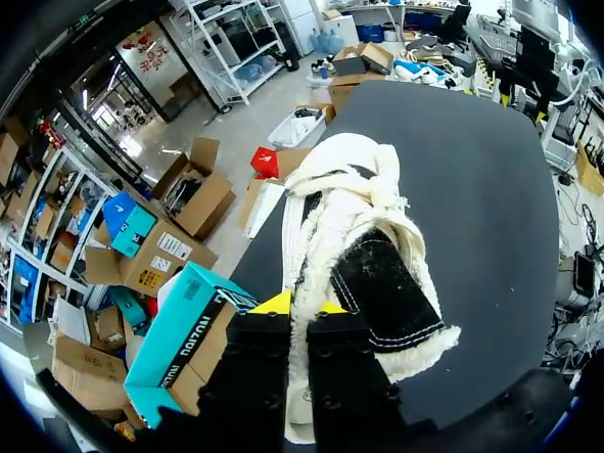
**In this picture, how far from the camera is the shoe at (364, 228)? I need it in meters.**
approx. 0.116 m

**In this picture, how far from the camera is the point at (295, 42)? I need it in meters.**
approx. 2.763 m

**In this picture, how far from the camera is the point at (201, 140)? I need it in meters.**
approx. 1.538 m

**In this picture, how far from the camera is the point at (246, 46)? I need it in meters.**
approx. 2.120 m

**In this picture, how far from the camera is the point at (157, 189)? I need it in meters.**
approx. 1.474 m

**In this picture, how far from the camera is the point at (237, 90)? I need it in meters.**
approx. 2.421 m

